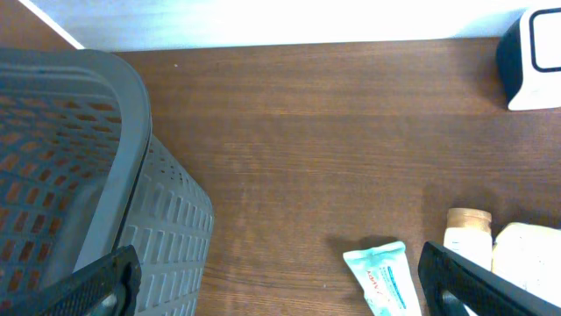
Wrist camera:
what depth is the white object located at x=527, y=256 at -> 32.5 cm
